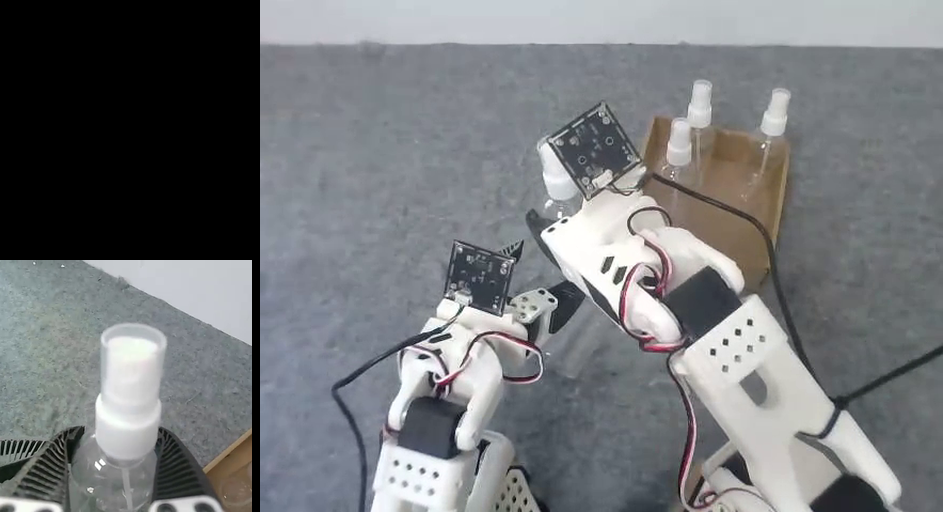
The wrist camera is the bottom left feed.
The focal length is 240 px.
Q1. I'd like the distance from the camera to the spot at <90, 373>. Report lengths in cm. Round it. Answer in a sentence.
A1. The spot at <90, 373> appears at a camera distance of 42 centimeters.

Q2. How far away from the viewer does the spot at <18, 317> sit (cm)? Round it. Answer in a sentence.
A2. The camera sees the spot at <18, 317> at a depth of 49 centimeters.

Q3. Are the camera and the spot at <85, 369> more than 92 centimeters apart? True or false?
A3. false

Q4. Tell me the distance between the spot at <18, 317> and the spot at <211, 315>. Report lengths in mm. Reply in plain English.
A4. Straight-line distance, the spot at <18, 317> to the spot at <211, 315>: 423 millimeters.

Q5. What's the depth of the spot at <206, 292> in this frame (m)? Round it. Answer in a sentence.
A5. The camera sees the spot at <206, 292> at a depth of 0.52 meters.

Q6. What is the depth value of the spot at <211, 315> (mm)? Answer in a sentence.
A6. In camera coordinates, the spot at <211, 315> has a depth of 550 millimeters.

